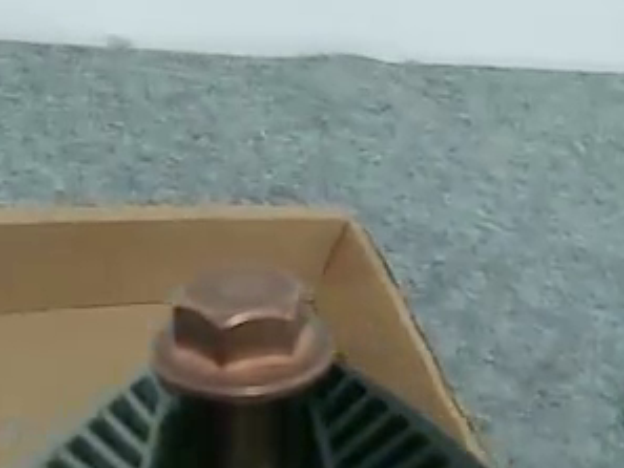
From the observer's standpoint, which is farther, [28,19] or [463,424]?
[28,19]

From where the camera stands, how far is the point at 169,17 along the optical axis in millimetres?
432

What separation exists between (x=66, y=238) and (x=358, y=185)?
0.162 m

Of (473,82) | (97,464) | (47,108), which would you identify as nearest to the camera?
(97,464)

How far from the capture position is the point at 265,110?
433 millimetres

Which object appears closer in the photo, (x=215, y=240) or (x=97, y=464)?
(x=97, y=464)

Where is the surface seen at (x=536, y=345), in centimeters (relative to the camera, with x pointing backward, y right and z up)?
(-37.2, 8.9, -4.4)

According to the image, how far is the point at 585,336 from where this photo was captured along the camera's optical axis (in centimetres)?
38.6

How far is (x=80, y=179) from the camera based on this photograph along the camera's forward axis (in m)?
0.359

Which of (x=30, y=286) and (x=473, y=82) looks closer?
(x=30, y=286)

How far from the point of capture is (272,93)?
1.458 ft

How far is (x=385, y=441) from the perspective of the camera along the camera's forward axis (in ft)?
0.346

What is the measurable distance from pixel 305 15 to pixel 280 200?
11.9cm

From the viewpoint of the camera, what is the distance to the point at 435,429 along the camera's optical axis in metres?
0.105

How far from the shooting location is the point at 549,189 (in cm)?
46.0

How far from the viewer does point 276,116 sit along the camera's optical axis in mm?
431

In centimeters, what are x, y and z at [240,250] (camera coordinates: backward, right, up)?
(-31.6, -2.4, -0.6)

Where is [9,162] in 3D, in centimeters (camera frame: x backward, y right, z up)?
(-35.3, -11.2, 2.6)

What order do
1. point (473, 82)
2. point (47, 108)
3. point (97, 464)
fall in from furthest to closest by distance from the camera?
point (473, 82)
point (47, 108)
point (97, 464)

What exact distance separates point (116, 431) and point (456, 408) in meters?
0.192

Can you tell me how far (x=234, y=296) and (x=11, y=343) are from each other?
194 millimetres

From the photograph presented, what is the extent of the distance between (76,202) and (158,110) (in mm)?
74

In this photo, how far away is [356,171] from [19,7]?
0.157m
